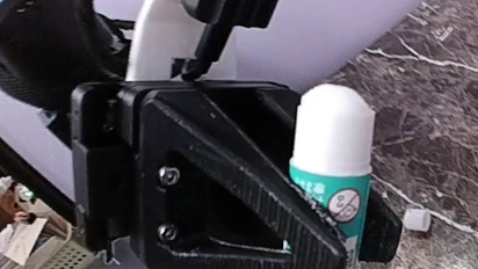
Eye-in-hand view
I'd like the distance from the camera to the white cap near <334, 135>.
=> 10.2cm
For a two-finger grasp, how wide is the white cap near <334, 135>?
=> 2.1cm
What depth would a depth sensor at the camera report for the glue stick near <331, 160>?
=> 10.3cm
